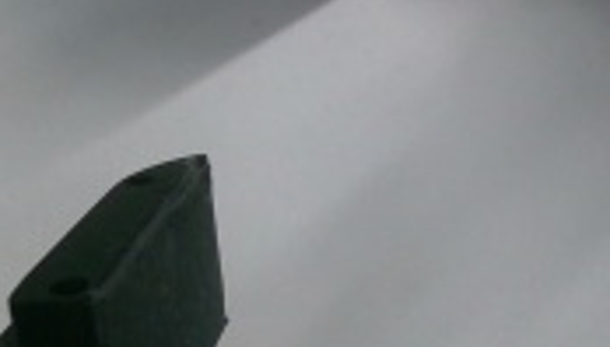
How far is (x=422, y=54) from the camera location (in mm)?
201

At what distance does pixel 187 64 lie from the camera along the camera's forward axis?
0.185m

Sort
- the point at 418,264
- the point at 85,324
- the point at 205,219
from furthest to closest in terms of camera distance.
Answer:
the point at 418,264 → the point at 205,219 → the point at 85,324

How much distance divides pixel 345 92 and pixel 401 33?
27 mm

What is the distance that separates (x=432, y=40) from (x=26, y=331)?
150mm

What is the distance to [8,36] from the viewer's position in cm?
18.0

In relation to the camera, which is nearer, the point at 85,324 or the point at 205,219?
the point at 85,324

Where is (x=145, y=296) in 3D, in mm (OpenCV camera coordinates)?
(-17, 13, 84)

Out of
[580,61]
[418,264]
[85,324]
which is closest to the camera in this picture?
[85,324]

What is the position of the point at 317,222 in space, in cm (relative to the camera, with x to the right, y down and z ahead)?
(0.3, 1.1, 16.9)

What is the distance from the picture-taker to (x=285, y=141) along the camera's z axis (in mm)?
178

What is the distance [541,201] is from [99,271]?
13.0cm

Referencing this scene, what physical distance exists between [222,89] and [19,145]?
0.045m

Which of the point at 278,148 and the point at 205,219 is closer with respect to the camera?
the point at 205,219

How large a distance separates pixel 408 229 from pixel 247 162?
0.039m

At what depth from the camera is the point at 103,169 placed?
167 mm

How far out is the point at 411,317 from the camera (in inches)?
6.31

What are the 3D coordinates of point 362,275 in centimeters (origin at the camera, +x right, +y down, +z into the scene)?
(1.3, 2.2, 16.3)

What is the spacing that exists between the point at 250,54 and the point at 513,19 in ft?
0.253

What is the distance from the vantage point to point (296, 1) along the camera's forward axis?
202 millimetres

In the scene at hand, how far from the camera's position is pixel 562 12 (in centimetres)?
21.9

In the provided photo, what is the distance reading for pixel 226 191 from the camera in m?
0.169
